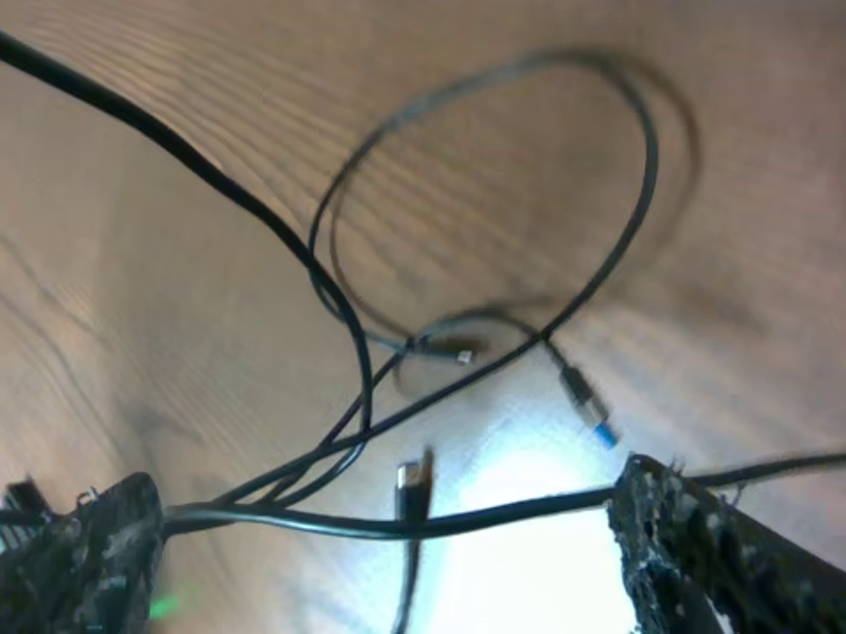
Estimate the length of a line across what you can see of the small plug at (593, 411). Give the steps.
Physical span ≈ 4.2 cm
Edge pixels: (564, 367), (616, 445)
Span in pixels = √((616 - 564)² + (445 - 367)²) = 94 px
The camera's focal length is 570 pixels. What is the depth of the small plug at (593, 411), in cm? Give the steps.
Distance from the camera = focal length × physical span / span in pixels = 570 × 4.2 / 94 = 25.5 cm
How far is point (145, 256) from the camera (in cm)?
48.1
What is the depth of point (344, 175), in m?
0.355
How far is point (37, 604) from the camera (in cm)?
6.3
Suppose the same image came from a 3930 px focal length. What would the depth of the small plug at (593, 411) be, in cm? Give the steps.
Distance from the camera = focal length × physical span / span in pixels = 3930 × 4.2 / 94 = 175.6 cm
